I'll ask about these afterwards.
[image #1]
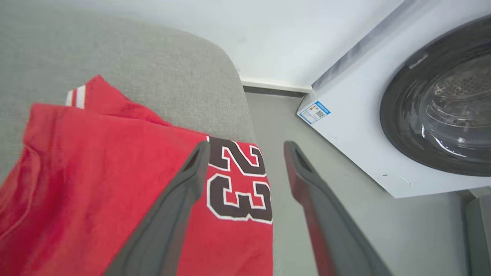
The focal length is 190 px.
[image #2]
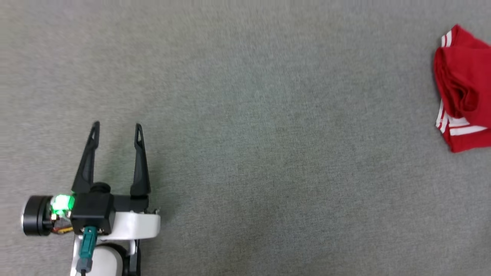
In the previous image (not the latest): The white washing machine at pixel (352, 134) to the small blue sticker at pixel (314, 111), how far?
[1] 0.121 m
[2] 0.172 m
2

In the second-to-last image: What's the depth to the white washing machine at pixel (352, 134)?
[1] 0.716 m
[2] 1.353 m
1

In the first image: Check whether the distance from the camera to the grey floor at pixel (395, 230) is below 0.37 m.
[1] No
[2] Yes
1

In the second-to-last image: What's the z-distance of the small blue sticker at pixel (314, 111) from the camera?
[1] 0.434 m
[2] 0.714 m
2

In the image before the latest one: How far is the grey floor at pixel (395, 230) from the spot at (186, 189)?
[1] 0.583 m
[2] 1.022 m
2

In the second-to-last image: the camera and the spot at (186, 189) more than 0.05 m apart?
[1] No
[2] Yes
2

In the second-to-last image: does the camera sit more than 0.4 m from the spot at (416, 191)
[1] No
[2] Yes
2

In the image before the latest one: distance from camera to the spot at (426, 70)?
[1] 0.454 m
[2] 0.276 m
1

